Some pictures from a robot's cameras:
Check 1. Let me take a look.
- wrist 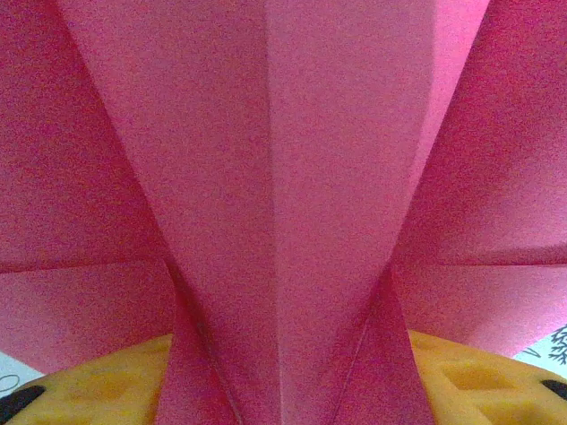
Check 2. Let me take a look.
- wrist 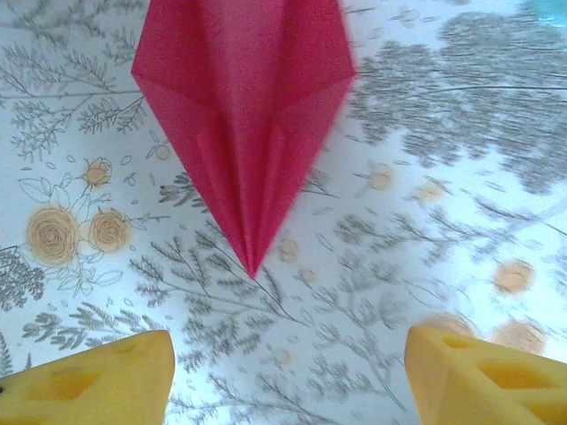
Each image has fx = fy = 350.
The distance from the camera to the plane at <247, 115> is 19.3 centimeters.
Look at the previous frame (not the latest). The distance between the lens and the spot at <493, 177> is 6.8 centimeters.
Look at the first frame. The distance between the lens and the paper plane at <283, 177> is 5.6 centimeters.
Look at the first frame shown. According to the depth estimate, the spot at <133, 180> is 6.9 centimeters from the camera.
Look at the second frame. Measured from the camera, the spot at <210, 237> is 22.0 centimeters away.
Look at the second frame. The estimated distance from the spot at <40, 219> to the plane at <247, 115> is 16.3 centimeters.
